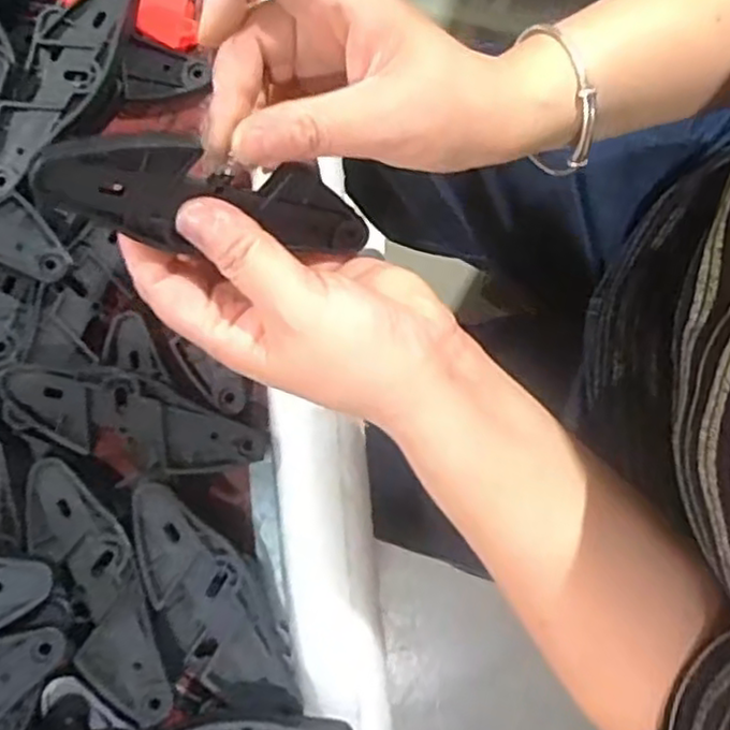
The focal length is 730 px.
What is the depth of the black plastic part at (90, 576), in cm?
33.6
